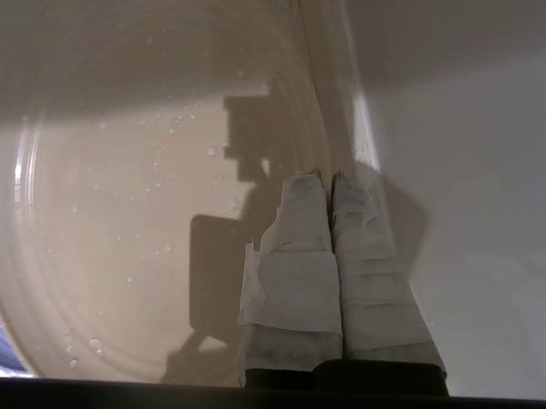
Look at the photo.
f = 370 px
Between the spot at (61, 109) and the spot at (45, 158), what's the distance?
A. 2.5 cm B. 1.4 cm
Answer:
A. 2.5 cm
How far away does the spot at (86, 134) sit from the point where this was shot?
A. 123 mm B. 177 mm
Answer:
B. 177 mm
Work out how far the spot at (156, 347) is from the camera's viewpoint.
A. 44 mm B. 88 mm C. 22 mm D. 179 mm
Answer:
D. 179 mm
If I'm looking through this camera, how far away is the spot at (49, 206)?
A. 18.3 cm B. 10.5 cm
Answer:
A. 18.3 cm
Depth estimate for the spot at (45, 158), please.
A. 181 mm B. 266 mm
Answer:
A. 181 mm
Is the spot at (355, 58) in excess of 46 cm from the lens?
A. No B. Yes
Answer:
A. No
